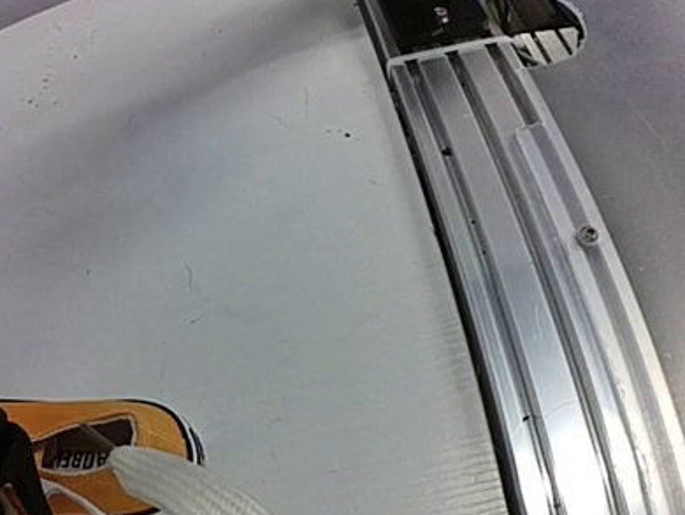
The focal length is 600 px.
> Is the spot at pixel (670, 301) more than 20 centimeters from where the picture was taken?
yes
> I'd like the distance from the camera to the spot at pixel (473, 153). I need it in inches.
14.1 inches
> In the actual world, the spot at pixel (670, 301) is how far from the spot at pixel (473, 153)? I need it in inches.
5.7 inches
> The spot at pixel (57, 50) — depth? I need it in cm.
51.0 centimeters
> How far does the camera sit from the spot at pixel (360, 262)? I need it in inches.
13.5 inches
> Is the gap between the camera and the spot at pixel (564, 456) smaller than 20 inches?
yes
